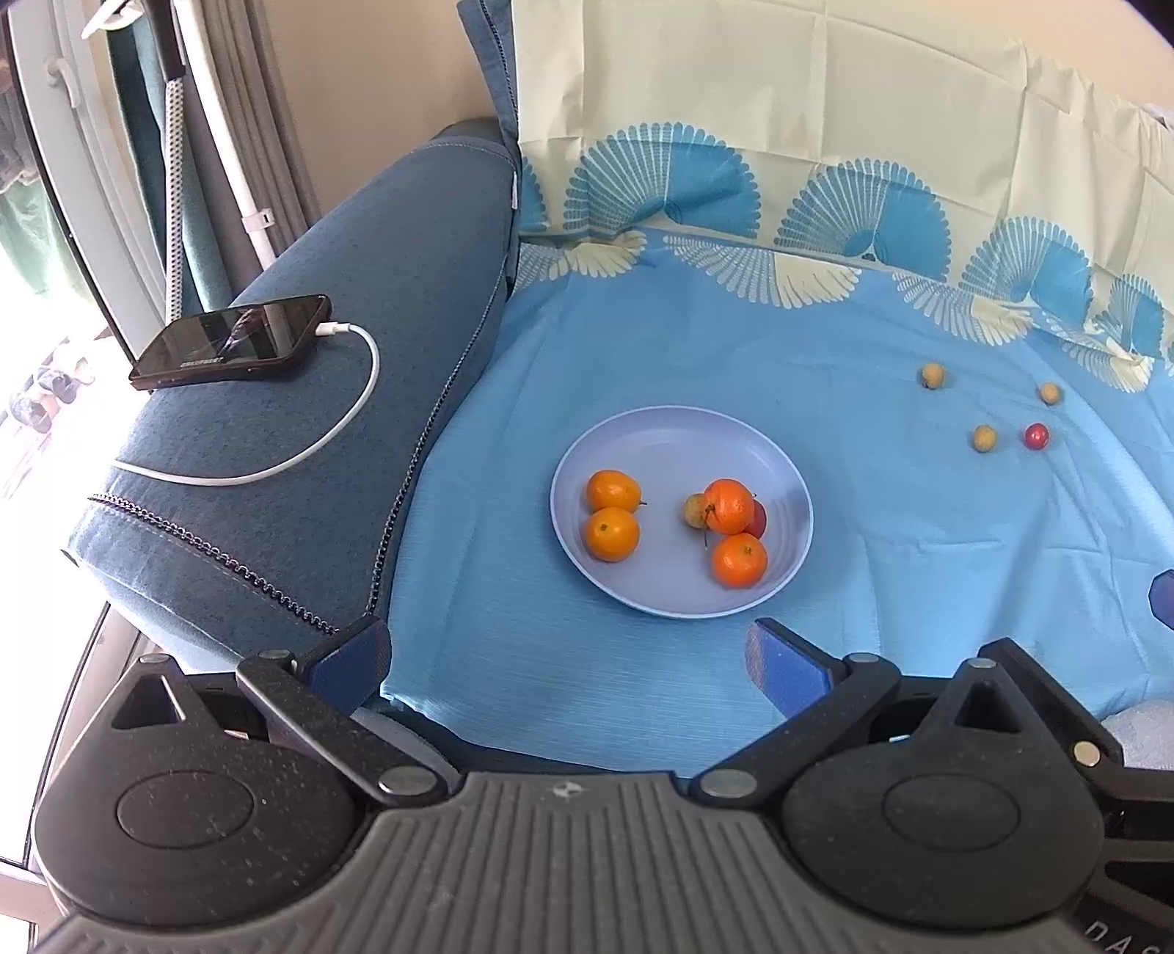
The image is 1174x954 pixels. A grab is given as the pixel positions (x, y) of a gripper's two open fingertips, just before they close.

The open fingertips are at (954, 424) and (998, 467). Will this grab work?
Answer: No

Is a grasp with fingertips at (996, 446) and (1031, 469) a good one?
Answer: No

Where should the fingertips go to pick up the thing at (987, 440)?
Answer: [[963, 429], [999, 454]]

